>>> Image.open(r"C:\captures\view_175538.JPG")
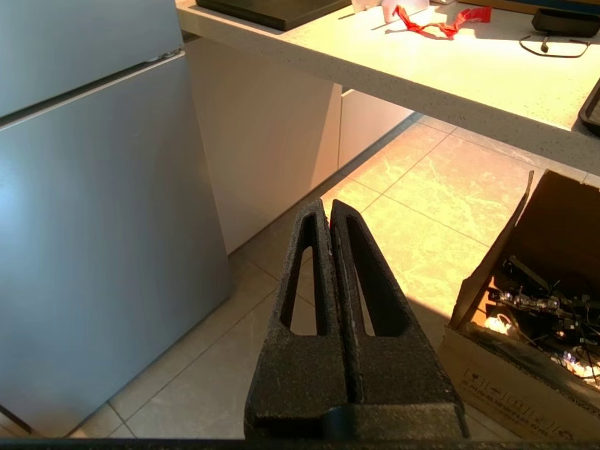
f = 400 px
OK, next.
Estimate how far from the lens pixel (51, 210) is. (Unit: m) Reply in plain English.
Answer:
I'd estimate 0.688 m.
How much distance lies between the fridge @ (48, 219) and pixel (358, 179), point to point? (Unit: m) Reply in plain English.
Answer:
My estimate is 1.161 m.
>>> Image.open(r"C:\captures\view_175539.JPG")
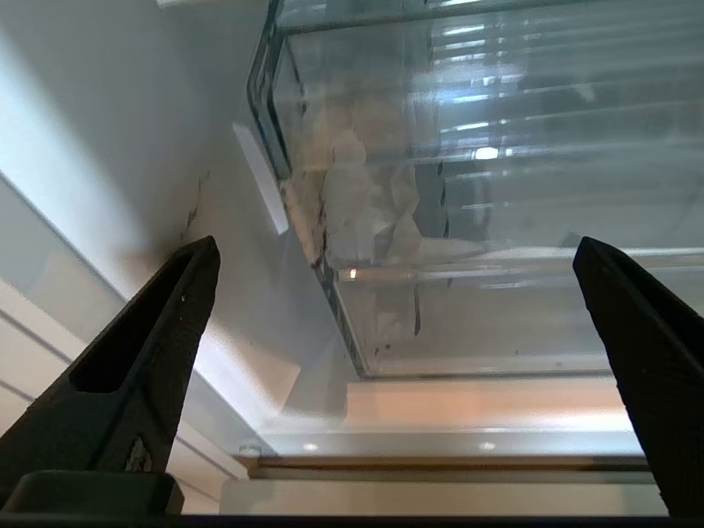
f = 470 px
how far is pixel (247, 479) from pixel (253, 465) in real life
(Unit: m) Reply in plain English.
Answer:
Just about 0.007 m.
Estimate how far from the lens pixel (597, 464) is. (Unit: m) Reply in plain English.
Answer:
Roughly 0.224 m.
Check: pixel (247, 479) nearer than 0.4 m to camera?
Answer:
Yes.
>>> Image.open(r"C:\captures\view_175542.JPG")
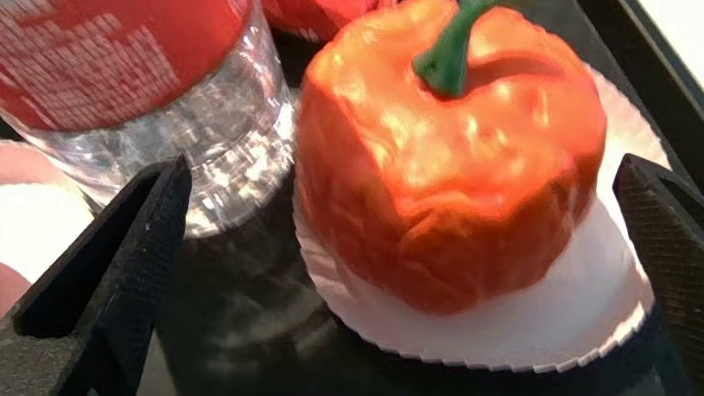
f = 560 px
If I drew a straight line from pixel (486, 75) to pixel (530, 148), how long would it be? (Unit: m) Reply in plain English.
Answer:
About 0.020 m.
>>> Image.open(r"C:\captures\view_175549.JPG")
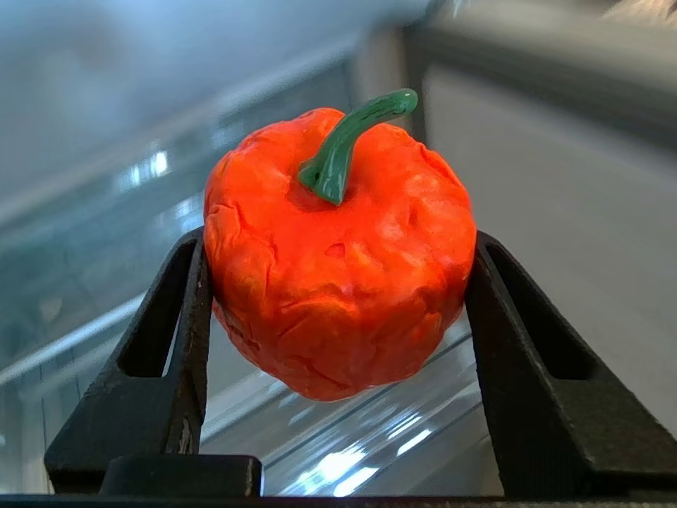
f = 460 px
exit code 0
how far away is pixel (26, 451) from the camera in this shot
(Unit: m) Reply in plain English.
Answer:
I'd say 0.434 m.
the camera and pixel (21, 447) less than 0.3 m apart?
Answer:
No.
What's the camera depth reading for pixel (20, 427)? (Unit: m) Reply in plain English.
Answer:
About 0.428 m from the camera.
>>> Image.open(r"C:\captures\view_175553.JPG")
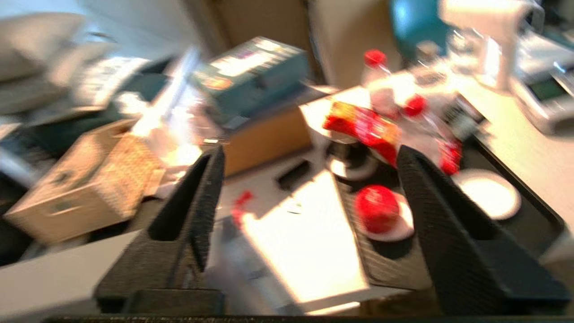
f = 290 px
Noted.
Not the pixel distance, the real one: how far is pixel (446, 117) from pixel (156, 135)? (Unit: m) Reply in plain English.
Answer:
About 0.742 m, straight-line.
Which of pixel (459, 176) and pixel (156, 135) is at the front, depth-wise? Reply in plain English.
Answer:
Going with pixel (459, 176).
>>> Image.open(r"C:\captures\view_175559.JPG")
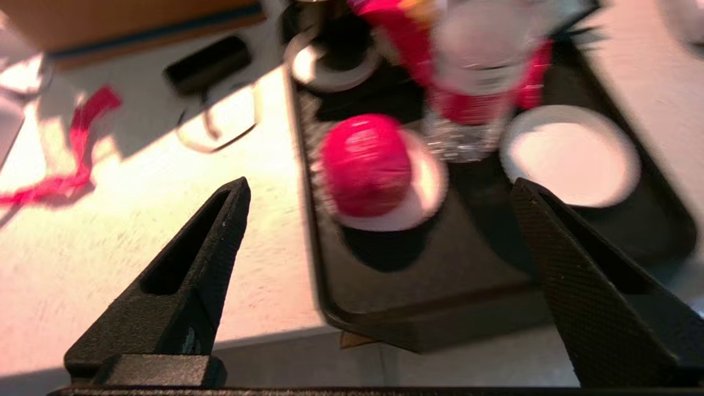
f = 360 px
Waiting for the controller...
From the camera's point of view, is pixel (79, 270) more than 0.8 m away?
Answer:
No.
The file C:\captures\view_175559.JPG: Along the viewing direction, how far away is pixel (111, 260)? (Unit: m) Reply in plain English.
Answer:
Estimated at 0.331 m.
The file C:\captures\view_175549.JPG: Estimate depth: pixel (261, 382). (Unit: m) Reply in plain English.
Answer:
Pixel (261, 382) sits about 0.467 m away.
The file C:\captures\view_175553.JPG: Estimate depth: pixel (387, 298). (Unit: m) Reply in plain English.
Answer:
0.455 m or so.
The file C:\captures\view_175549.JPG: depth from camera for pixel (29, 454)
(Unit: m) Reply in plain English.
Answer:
Somewhere near 0.436 m.
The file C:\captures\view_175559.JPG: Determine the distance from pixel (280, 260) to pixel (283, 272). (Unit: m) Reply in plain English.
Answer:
My estimate is 0.011 m.
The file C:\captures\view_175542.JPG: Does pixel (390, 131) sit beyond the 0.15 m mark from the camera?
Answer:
No.
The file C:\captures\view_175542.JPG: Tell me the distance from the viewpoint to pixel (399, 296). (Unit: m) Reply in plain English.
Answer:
0.133 m from the camera.
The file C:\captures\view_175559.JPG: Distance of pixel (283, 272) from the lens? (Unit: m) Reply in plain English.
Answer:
About 0.317 m.
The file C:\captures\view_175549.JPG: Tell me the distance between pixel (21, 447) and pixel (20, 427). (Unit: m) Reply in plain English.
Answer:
Close to 0.022 m.
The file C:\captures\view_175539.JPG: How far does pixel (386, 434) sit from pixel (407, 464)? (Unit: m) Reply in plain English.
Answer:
Around 0.034 m, point to point.
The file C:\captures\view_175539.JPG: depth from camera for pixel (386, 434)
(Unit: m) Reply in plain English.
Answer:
Looks like 0.211 m.
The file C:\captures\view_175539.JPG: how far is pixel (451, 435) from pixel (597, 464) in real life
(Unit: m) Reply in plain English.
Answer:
Somewhere around 0.078 m.
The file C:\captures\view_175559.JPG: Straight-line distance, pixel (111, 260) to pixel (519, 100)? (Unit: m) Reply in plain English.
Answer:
It comes to 0.410 m.
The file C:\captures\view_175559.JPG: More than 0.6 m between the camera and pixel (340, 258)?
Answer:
No.
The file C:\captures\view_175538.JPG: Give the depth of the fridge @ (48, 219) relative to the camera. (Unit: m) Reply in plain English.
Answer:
Approximately 0.690 m.
